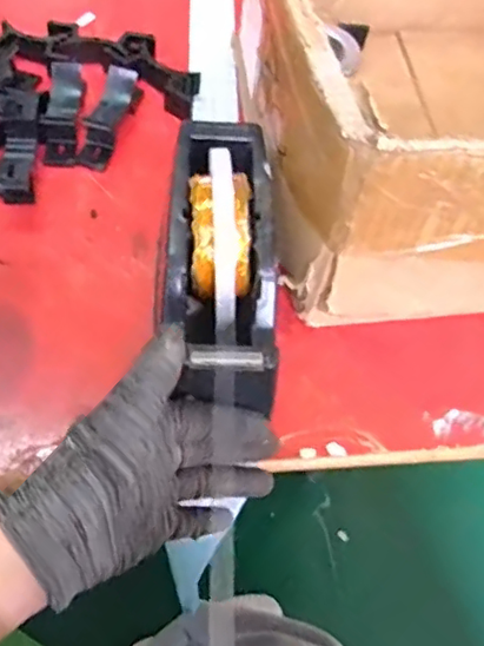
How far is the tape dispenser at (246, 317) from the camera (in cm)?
40.2
